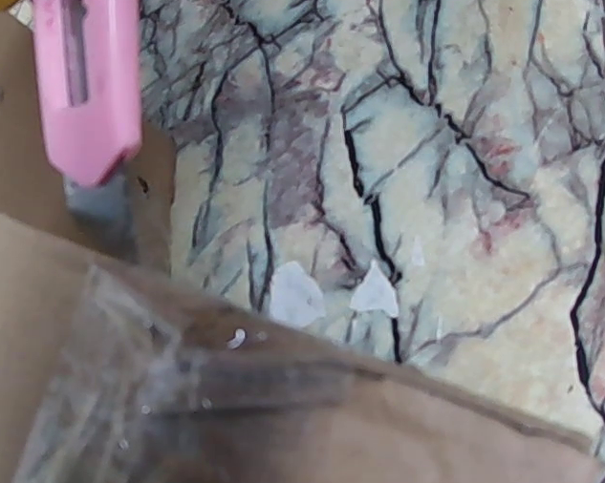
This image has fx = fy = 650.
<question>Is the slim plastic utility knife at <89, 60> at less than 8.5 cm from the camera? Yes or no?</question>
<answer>No</answer>
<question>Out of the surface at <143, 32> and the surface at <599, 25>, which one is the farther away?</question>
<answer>The surface at <143, 32> sits farther back.</answer>
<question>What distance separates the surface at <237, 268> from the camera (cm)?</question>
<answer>Maybe 30 cm.</answer>
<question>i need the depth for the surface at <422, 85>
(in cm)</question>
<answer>I'd estimate 29 cm.</answer>
